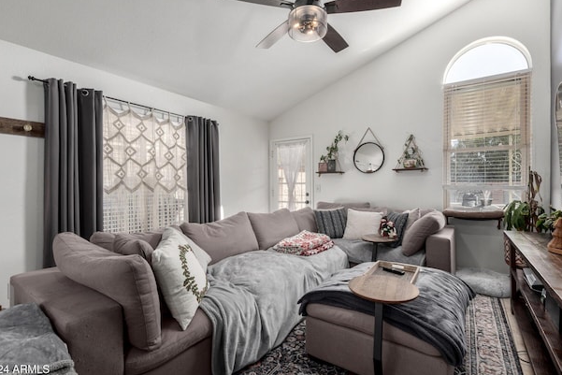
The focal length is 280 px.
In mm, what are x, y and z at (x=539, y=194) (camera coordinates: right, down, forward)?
(2918, 84, 3147)

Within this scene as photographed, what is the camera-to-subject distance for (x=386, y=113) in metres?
4.18

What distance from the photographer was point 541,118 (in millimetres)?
3199

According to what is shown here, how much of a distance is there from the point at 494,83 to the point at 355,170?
6.73ft

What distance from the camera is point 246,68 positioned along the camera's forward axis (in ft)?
12.0

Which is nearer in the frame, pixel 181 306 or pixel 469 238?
pixel 181 306

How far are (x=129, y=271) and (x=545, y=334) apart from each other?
2.17 metres

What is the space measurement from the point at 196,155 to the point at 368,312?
2.99 metres

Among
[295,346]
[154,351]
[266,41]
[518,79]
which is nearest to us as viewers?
[154,351]

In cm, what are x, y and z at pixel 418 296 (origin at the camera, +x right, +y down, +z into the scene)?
(82, 65, 166)

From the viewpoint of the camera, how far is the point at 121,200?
3.06m

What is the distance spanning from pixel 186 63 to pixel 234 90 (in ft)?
3.00

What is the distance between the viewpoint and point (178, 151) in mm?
3689

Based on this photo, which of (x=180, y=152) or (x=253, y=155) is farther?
(x=253, y=155)

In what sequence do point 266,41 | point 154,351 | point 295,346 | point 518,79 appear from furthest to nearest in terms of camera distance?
1. point 518,79
2. point 266,41
3. point 295,346
4. point 154,351

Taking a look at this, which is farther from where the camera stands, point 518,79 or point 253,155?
point 253,155

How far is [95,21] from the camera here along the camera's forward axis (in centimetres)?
241

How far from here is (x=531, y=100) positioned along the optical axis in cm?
326

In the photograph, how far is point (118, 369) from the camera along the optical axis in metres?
1.23

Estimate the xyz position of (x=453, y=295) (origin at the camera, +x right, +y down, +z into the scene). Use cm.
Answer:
(113, 71, 183)

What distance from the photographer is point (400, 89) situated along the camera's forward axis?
4077mm

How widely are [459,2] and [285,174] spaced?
11.3 feet

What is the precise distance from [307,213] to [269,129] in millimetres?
2098
